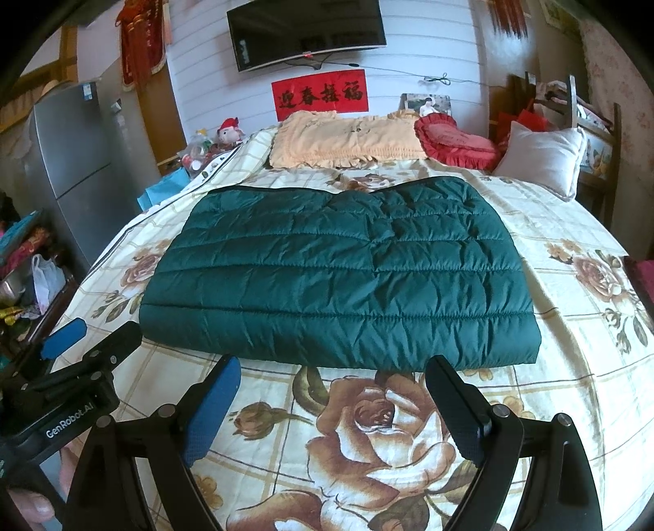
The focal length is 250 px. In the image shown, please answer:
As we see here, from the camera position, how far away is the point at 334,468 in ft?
0.534

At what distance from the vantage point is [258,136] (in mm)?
992

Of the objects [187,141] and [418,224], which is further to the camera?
[187,141]

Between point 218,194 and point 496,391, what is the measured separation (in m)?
0.449

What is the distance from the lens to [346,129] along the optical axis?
0.925m

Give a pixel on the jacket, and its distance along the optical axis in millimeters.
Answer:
(339, 269), 216 millimeters

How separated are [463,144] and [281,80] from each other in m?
0.953

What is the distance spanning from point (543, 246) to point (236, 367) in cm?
49.2

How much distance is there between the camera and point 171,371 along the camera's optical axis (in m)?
0.250

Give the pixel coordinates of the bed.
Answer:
(572,367)

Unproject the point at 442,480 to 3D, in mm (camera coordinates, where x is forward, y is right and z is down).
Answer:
(139, 88, 148)

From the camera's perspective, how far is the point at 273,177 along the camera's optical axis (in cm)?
77.3

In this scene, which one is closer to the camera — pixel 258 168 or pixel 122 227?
pixel 258 168

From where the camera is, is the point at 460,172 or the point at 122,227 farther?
the point at 122,227

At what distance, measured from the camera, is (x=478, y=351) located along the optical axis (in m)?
0.176

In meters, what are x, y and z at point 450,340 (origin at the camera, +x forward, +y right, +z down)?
(0.182, 0.096, 0.040)

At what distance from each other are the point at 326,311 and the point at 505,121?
1353mm

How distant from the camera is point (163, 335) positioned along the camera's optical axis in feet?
0.820

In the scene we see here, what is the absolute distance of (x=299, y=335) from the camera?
198mm
